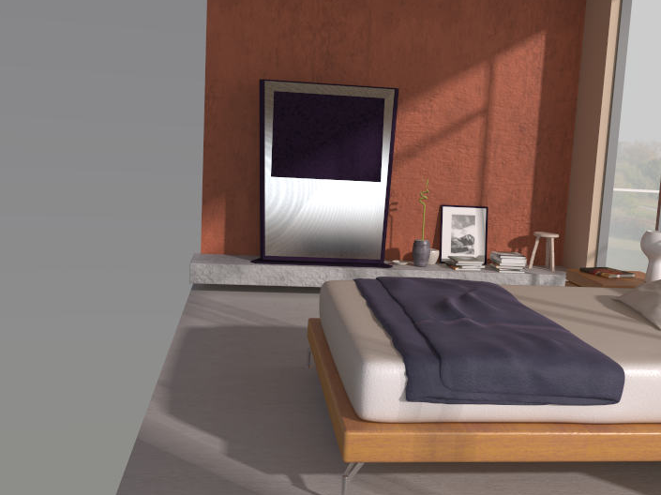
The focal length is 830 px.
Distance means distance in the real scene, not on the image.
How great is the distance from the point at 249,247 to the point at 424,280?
3171 mm

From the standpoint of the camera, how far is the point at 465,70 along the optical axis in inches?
304

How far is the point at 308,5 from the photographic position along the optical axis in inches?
296

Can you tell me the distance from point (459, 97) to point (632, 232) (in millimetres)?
17602

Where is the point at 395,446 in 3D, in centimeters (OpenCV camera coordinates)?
(25, 76, 316)

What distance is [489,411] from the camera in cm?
324

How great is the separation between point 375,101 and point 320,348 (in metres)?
3.48

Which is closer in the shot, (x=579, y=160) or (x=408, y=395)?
(x=408, y=395)

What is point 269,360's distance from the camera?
5.21 metres

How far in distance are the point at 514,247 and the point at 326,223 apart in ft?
6.41

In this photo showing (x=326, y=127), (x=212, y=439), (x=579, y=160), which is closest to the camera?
(x=212, y=439)

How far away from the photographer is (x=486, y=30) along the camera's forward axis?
7.69 m

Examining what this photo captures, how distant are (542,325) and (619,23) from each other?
14.5 feet

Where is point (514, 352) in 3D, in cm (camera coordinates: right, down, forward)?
(73, 42, 325)

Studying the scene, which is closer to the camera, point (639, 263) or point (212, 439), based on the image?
point (212, 439)

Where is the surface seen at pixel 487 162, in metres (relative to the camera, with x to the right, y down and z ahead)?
(1.49, -0.81, 7.87)

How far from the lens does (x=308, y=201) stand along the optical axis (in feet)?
23.9

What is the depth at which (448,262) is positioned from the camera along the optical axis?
302 inches

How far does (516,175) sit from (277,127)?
2.36 meters

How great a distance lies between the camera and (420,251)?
7.49 metres

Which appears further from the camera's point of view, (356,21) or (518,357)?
(356,21)

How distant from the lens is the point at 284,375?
4900 millimetres

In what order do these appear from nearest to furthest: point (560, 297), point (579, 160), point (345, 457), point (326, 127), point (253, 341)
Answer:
1. point (345, 457)
2. point (560, 297)
3. point (253, 341)
4. point (326, 127)
5. point (579, 160)
